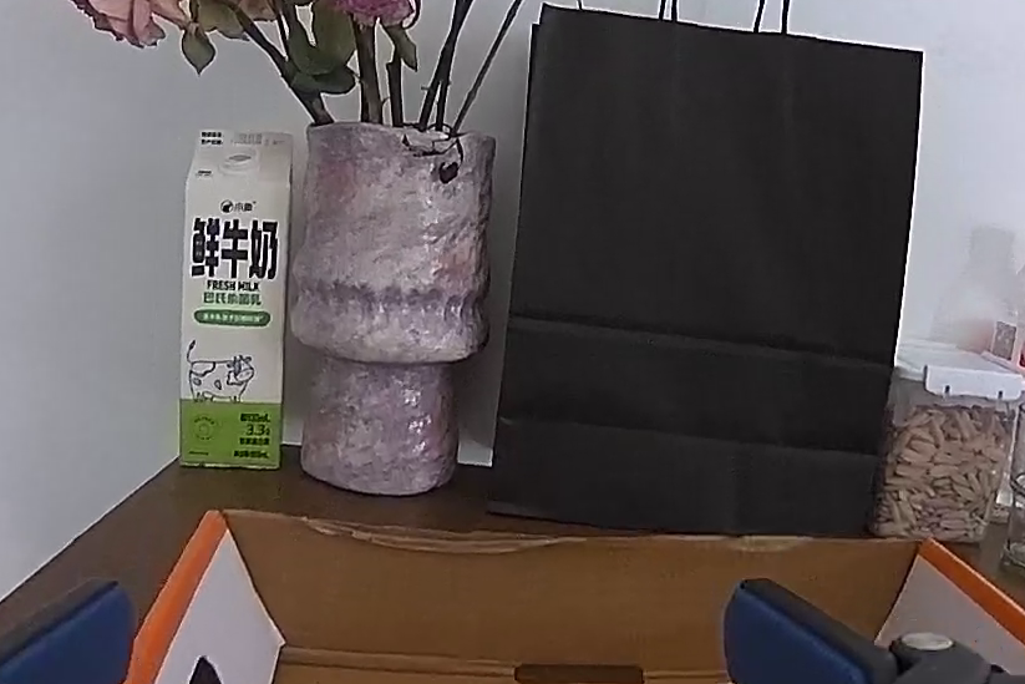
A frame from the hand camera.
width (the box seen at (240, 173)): 7 centimetres
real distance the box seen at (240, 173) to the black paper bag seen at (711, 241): 31 centimetres
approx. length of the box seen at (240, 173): 23 centimetres
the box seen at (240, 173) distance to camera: 61 centimetres
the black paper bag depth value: 56 centimetres
